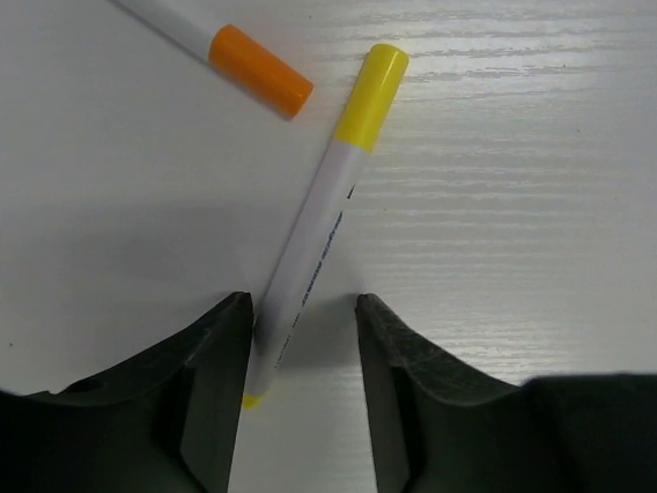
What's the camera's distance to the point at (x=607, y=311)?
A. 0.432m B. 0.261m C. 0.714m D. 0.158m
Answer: D. 0.158m
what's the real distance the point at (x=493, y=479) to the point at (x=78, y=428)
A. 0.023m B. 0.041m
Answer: B. 0.041m
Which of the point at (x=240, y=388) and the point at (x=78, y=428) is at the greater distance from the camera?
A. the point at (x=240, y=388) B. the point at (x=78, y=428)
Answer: A. the point at (x=240, y=388)
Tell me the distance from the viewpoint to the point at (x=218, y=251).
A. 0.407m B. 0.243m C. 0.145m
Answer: C. 0.145m
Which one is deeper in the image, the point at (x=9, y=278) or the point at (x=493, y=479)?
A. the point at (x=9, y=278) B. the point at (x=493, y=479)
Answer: A. the point at (x=9, y=278)
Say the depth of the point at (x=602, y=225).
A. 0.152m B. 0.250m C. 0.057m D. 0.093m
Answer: A. 0.152m
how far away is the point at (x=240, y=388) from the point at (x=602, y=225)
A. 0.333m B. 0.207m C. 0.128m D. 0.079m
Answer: C. 0.128m
